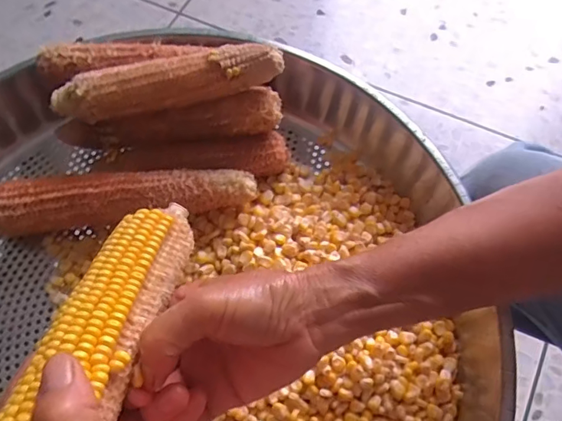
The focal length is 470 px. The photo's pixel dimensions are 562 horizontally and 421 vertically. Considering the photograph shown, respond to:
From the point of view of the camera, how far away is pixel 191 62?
367 millimetres

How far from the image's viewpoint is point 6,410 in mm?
205

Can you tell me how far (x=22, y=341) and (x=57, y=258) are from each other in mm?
69

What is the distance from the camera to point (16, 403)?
0.673ft

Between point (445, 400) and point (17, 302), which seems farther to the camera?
point (17, 302)

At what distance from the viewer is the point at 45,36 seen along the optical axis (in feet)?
3.43

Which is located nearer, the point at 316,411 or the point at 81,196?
the point at 316,411

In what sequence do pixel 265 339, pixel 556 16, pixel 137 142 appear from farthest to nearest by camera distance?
pixel 556 16, pixel 137 142, pixel 265 339

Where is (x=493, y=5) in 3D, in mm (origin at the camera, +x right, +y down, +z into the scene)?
(467, -451, 1018)

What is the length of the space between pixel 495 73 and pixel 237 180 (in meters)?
0.78

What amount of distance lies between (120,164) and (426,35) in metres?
0.82

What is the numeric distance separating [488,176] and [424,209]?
6.4cm

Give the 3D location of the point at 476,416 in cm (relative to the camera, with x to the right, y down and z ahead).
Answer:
(13.6, 14.3, 32.2)

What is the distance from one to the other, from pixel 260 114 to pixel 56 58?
0.580 ft

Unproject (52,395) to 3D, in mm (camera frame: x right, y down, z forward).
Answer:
(-91, 74, 189)

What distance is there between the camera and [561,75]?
93.1cm

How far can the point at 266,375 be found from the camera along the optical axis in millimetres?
262

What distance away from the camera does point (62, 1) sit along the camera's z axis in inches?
42.70

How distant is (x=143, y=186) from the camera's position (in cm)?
37.6

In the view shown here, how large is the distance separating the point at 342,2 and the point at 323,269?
959mm

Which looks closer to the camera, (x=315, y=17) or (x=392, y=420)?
(x=392, y=420)

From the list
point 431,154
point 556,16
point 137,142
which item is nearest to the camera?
point 431,154

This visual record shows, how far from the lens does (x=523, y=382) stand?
711 millimetres
